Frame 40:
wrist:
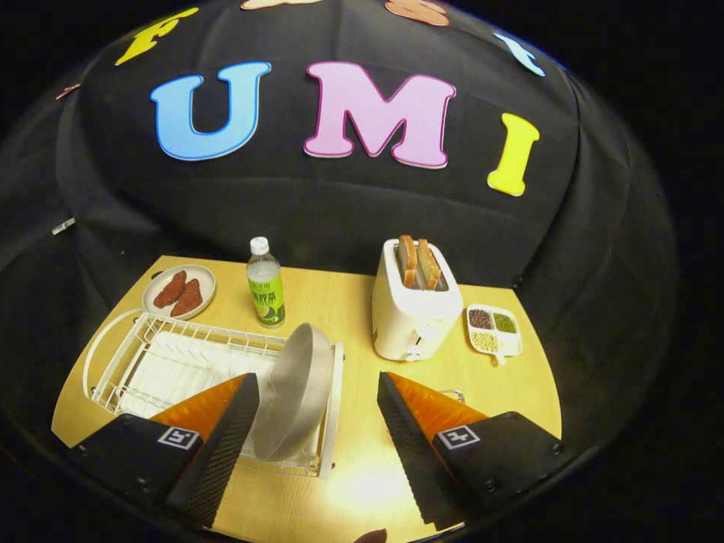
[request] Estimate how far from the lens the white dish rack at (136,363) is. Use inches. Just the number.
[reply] 11.3
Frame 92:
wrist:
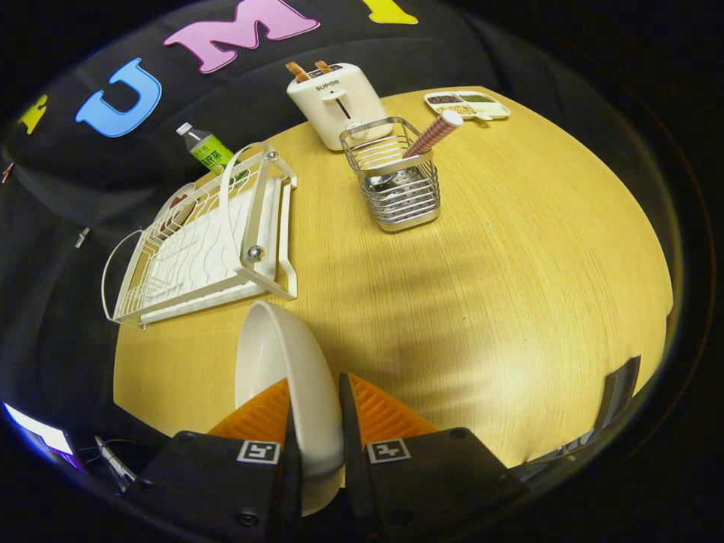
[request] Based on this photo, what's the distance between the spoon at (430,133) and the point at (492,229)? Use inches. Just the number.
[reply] 5.0
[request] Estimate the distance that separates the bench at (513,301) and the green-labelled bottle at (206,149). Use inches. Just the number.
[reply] 20.8
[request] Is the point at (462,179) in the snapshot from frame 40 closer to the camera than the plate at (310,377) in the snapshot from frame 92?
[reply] No.
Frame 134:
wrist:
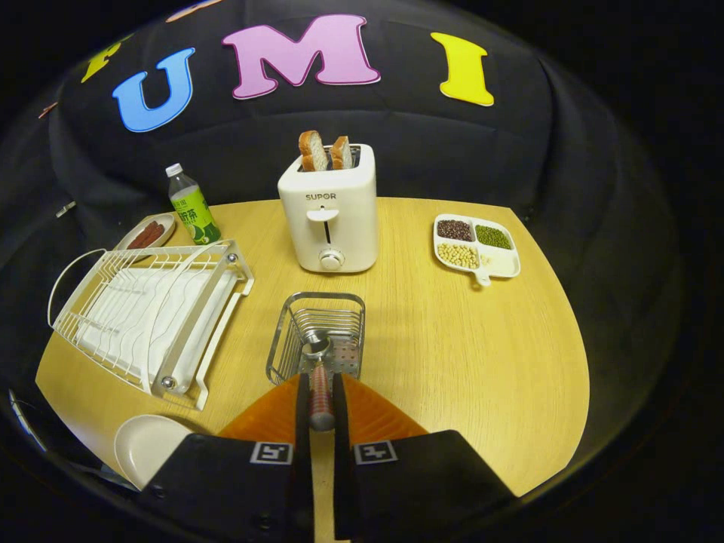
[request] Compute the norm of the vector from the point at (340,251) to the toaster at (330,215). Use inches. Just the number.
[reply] 2.6
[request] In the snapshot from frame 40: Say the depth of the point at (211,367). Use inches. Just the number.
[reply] 13.2
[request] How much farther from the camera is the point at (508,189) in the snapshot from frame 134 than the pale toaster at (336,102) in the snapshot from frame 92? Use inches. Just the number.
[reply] 14.2
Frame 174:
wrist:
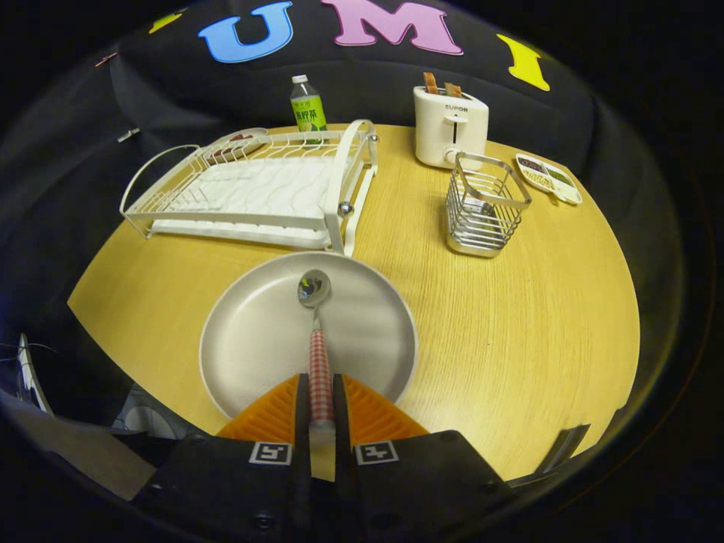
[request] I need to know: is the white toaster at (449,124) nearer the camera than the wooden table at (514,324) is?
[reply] No.
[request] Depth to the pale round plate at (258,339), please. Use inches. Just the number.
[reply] 8.3
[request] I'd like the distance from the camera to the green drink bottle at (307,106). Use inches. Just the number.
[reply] 14.1
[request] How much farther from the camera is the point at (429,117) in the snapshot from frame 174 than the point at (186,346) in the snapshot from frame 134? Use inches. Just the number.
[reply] 2.2
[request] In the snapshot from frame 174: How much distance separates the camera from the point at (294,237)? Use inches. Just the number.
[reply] 10.2
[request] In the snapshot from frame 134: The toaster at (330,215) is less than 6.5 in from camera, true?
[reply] No.
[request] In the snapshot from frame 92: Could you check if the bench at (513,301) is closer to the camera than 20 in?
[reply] Yes.
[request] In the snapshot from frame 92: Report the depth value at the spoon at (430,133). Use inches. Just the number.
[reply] 5.3
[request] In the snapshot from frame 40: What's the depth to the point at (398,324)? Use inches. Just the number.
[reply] 14.3
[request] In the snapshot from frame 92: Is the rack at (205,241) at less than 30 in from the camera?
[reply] Yes.
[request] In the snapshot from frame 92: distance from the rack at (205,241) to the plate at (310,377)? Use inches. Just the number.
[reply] 15.1
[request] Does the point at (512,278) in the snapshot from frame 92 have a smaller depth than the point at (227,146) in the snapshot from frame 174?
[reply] Yes.
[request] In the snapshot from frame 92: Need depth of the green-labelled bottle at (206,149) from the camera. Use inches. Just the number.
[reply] 13.4
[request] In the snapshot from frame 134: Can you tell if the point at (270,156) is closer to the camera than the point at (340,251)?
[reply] No.
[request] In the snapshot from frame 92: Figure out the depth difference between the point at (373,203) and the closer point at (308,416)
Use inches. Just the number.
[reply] 5.5
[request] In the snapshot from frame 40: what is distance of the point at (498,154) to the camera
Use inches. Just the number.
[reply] 20.7
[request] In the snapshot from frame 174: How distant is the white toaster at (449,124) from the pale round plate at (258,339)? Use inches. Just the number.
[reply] 16.6
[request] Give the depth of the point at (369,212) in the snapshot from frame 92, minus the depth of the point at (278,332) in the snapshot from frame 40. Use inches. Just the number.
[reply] -6.5
